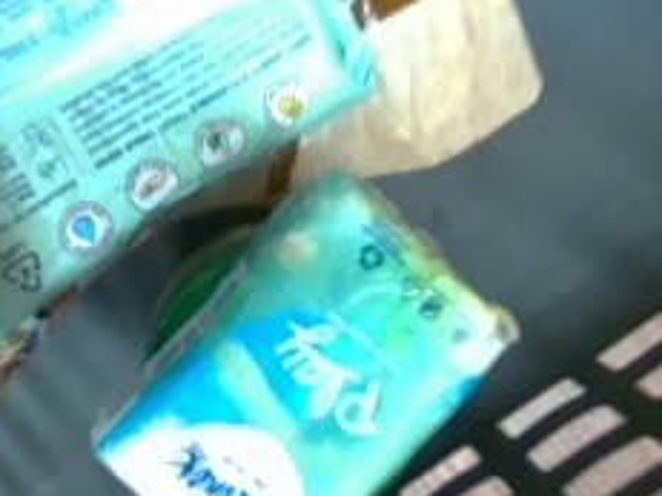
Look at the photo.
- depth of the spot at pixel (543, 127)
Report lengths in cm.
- about 29.9 centimetres
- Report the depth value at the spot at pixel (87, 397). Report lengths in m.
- about 0.286 metres
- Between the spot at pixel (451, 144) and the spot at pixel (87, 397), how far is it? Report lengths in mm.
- about 135 millimetres
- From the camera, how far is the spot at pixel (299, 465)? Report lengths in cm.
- about 18.2 centimetres
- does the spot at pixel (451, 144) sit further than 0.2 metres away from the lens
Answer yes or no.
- yes
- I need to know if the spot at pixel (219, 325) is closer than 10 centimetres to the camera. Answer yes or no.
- no
